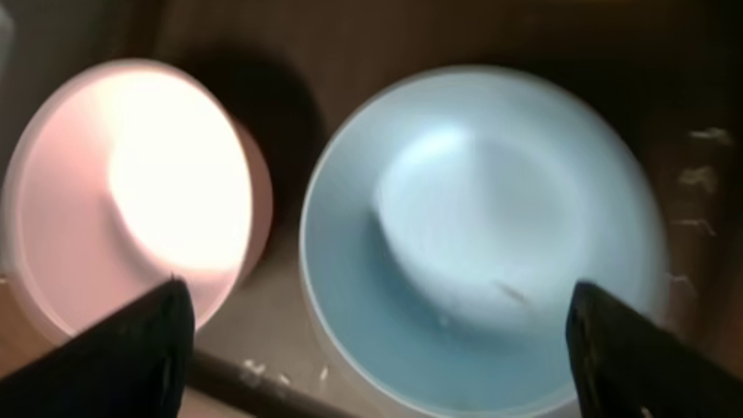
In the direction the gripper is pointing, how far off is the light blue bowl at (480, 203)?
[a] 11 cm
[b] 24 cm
a
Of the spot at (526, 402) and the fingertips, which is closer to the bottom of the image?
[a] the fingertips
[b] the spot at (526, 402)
b
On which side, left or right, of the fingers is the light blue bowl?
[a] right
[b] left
a
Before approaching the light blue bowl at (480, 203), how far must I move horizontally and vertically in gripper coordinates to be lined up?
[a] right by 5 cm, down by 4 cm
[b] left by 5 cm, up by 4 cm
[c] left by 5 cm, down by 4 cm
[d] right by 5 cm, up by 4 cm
a
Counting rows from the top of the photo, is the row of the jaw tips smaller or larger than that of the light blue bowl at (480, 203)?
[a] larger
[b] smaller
a
